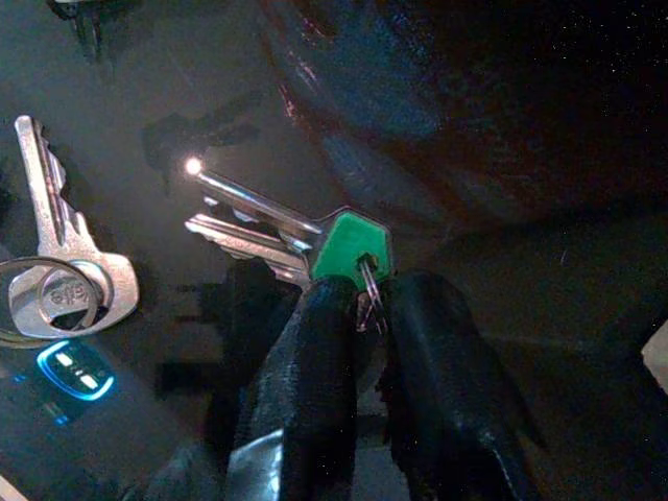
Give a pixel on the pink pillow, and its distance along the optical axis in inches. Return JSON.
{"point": null, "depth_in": null}
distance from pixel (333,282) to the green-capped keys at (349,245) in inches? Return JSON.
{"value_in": 0.4}
